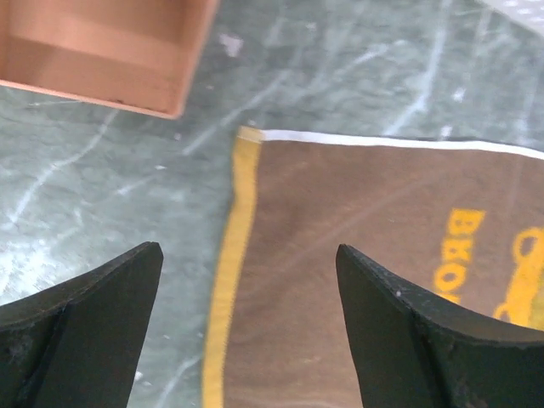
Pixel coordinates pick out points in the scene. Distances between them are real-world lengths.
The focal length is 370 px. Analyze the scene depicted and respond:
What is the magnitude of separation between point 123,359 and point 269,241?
0.504 ft

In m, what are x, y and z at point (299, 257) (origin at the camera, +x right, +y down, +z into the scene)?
(0.020, 0.039, 0.268)

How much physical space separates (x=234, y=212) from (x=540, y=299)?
1.168 feet

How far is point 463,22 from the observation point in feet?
0.88

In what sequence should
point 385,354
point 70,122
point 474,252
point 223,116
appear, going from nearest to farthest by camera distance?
1. point 385,354
2. point 70,122
3. point 223,116
4. point 474,252

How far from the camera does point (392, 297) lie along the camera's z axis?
0.09 m

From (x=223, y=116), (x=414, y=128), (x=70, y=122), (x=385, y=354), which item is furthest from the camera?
(x=414, y=128)

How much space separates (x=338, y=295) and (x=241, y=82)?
0.18m

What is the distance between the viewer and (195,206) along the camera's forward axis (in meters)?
0.23

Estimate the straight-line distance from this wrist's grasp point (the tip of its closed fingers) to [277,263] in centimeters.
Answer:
11.7

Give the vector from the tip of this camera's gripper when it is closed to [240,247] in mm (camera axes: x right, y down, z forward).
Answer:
(-12, 11, 98)

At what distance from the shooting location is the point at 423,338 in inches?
2.75

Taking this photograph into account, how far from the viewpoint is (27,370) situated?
6.4cm

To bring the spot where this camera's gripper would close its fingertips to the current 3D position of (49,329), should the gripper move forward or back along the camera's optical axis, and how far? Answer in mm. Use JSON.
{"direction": "back", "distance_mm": 78}

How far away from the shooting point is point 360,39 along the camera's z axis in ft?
0.79

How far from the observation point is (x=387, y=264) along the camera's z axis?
300 millimetres

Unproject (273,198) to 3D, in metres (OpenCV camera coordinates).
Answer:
(0.001, -0.004, 0.248)

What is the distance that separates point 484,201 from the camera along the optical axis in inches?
12.67

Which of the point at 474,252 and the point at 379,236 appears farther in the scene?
the point at 474,252

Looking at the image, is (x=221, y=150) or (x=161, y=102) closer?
(x=161, y=102)

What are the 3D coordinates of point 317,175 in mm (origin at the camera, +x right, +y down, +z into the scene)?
(31, -20, 256)

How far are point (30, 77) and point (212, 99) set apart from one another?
0.09 m

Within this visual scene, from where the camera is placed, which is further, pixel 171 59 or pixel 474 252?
pixel 474 252

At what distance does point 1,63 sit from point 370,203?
23.9 cm

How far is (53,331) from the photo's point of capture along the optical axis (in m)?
0.07

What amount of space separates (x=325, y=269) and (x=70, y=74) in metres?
0.21

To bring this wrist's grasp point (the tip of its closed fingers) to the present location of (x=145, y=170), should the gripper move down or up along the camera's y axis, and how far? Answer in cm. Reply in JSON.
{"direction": "up", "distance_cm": 3.8}
